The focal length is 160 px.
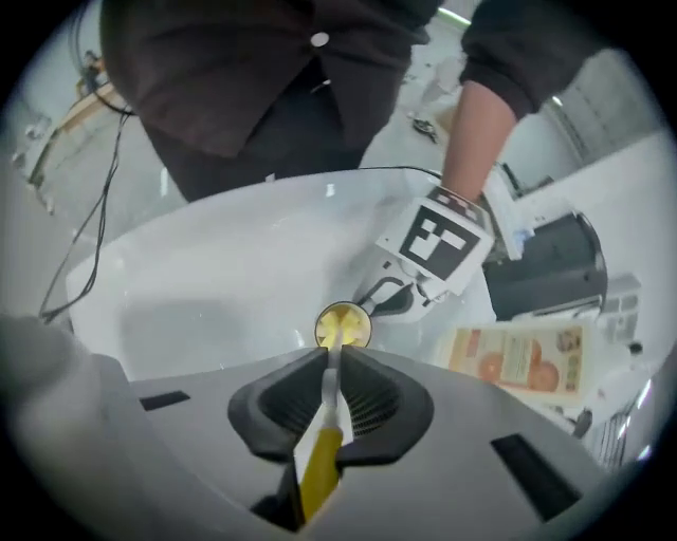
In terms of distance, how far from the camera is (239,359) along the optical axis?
7.58 inches

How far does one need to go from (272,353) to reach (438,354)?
261mm

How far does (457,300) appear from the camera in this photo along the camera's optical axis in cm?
27.1

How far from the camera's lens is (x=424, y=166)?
1.727 m

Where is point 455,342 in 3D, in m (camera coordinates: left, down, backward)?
(-0.189, 0.120, -0.205)

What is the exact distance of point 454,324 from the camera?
0.249 meters

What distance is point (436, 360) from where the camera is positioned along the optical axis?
0.212 m

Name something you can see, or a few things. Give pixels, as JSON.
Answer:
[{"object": "cup", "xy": [358, 337]}]

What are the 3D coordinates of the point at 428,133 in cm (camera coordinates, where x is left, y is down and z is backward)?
(-154.2, -222.5, -196.3)

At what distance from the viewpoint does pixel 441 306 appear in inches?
10.22

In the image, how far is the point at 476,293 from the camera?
293 millimetres

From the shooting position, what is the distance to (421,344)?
227mm
